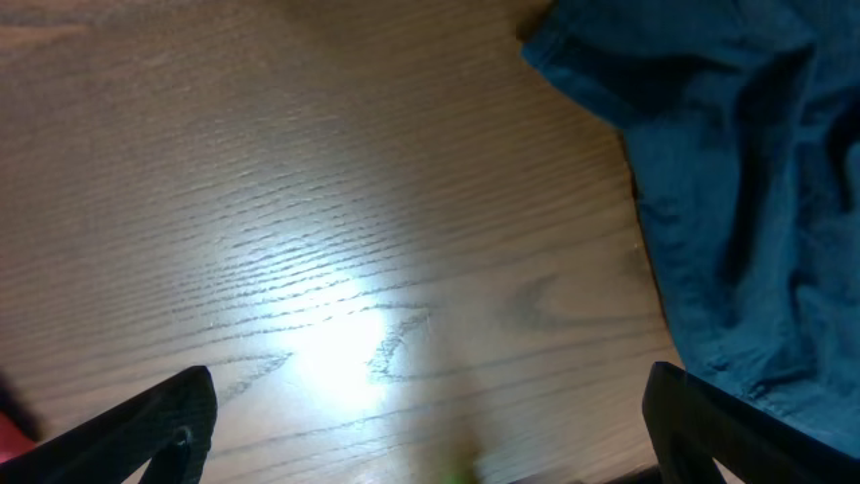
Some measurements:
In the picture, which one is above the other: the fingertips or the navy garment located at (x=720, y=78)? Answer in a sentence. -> In the picture, the navy garment located at (x=720, y=78) is above the fingertips.
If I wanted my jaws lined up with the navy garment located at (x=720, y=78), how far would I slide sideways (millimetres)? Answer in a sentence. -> The left-right offset of the navy garment located at (x=720, y=78) with respect to the end effector is 152 mm to the right.
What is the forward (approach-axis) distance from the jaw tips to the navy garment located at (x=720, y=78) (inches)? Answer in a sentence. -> Along the gripper's pointing direction, the navy garment located at (x=720, y=78) lies ahead of the fingertips by 6.6 in.
